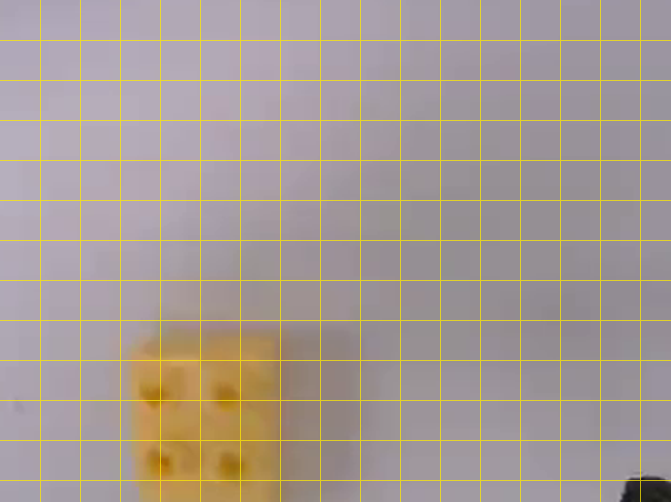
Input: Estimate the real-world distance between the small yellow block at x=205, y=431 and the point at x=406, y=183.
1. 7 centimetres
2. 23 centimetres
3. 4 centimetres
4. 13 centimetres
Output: 1
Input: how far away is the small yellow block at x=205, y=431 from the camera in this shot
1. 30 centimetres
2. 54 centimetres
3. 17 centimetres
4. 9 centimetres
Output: 3
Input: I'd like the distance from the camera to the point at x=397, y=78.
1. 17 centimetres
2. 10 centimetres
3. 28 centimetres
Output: 1
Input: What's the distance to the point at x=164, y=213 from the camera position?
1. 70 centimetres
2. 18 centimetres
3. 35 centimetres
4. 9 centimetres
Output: 2
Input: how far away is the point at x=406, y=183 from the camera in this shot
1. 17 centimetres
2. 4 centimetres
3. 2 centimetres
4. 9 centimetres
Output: 1
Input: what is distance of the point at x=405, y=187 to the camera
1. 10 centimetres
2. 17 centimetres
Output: 2
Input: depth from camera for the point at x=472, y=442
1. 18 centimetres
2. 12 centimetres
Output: 1
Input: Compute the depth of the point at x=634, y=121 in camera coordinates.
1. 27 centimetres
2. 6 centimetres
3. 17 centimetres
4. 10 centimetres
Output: 3
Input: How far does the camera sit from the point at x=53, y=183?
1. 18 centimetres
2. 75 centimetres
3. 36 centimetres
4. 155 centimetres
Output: 1
